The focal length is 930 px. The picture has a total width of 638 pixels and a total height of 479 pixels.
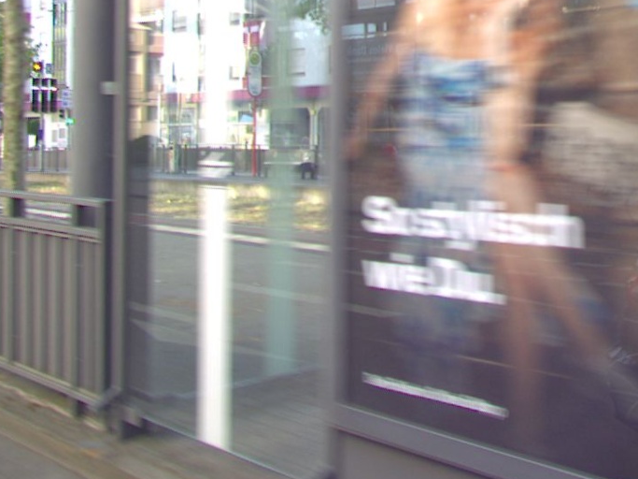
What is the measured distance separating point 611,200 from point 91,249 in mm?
10146

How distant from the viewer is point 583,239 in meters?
13.3

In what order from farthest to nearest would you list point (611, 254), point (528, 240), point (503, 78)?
1. point (528, 240)
2. point (611, 254)
3. point (503, 78)

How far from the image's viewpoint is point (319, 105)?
112 inches

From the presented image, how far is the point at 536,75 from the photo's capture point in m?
2.11

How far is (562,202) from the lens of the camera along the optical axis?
16.5 meters

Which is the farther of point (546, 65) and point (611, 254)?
point (611, 254)

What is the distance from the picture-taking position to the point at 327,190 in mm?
21658

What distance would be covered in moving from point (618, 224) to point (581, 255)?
3773 millimetres

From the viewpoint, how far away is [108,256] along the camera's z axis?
1007 cm

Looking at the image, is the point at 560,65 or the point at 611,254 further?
the point at 611,254

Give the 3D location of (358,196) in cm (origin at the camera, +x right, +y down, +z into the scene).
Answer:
(88, -88, 2052)

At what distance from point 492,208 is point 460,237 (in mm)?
3226

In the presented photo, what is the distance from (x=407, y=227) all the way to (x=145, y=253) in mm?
6446

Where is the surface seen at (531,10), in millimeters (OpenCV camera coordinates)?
(532, -560, 2282)

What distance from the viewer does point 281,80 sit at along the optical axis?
14.4ft

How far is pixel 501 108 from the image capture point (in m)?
2.36

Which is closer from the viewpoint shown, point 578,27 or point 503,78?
point 578,27

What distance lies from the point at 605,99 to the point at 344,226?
1454cm

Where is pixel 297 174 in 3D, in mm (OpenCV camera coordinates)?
(-93, -300, 4539)

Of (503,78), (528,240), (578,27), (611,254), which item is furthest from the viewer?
(528,240)

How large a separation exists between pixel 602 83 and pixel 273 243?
874cm

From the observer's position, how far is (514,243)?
13.2m
